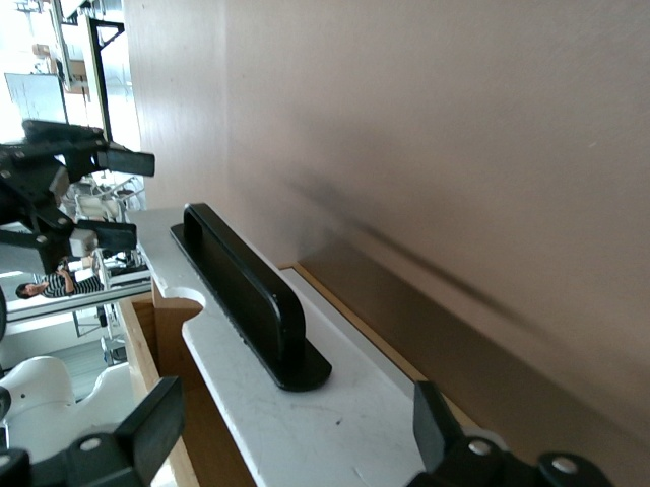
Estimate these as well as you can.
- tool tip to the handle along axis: 7.8 cm
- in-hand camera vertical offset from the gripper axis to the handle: Up by 2.1 cm
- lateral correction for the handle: Left
